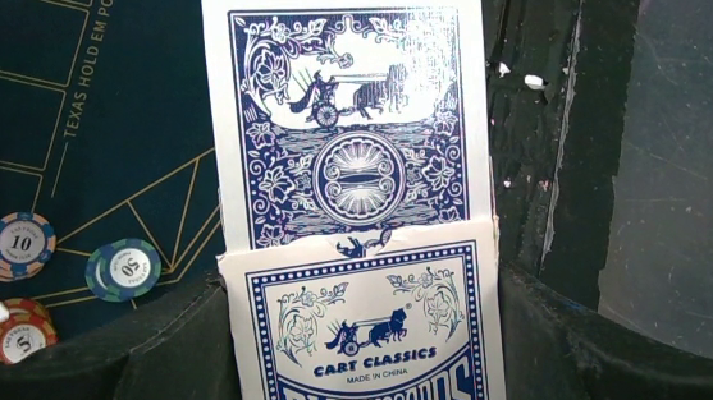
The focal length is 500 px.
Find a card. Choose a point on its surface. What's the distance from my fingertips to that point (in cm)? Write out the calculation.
Where the fingertips would meet: at (373, 264), depth ~ 14.9 cm
Card: at (347, 87), depth ~ 11.3 cm
Ahead = object depth - fingertip depth = 11.3 - 14.9 = -3.6 cm
Right of the fingertips ~ -0.5 cm
Down from the fingertips ~ -4.4 cm
Distance = sqrt(ahead**2 + right**2 + down**2) = sqrt((-3.6)**2 + (-0.5)**2 + (-4.4)**2) = 5.7 cm
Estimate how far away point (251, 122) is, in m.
0.110
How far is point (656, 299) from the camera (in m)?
0.424
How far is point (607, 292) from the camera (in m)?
0.417
